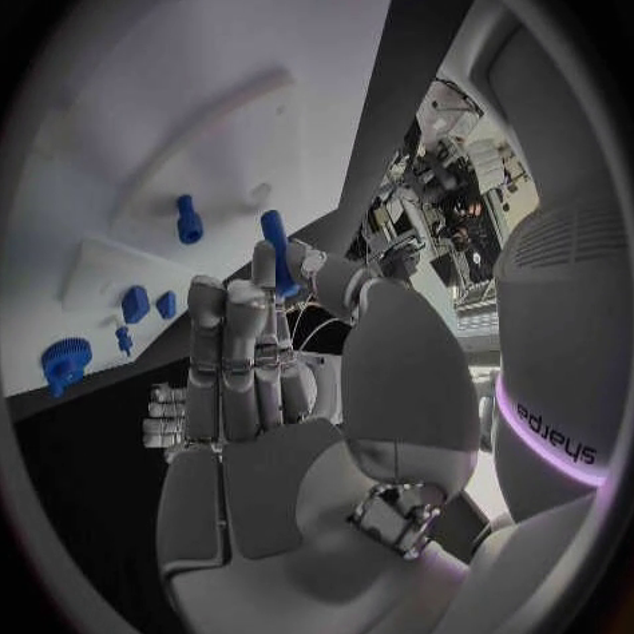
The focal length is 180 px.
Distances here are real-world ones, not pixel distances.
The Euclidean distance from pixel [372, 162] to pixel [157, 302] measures 24.5 cm.
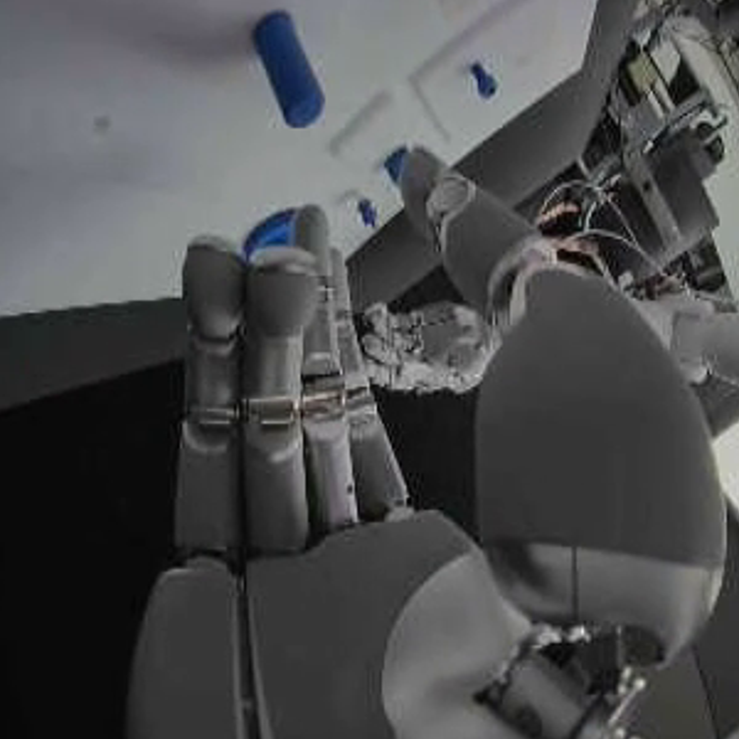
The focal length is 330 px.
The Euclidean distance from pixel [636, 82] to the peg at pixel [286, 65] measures 166.8 cm.
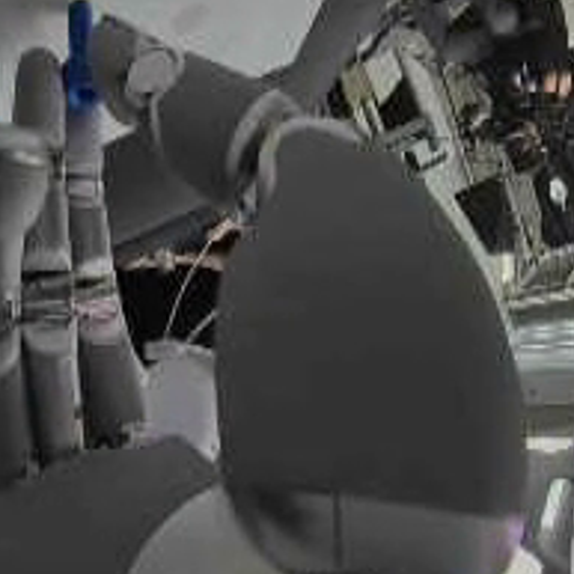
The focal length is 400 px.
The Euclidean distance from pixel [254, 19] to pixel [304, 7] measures 3.3 cm.
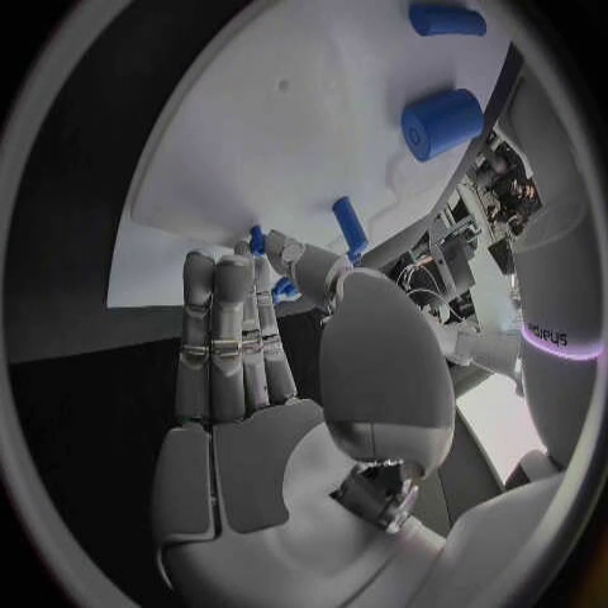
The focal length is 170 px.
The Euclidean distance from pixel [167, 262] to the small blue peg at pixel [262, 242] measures 7.9 cm.
